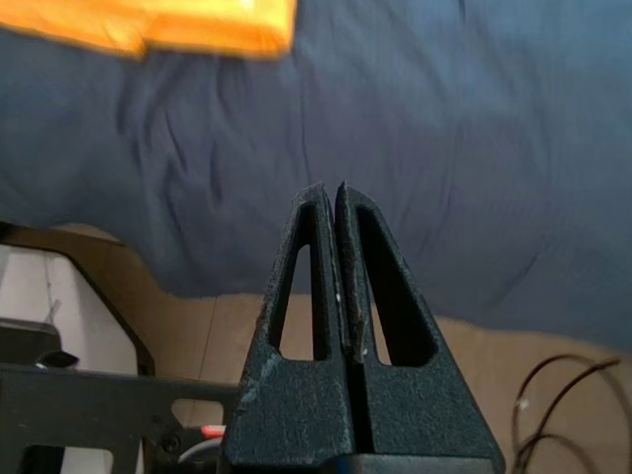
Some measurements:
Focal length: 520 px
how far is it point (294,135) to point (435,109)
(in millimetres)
116 millimetres
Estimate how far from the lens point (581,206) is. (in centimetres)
41.7 centimetres
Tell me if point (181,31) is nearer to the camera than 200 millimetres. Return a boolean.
false
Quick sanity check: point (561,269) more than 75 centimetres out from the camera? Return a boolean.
false
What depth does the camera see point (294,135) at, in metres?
0.392 metres
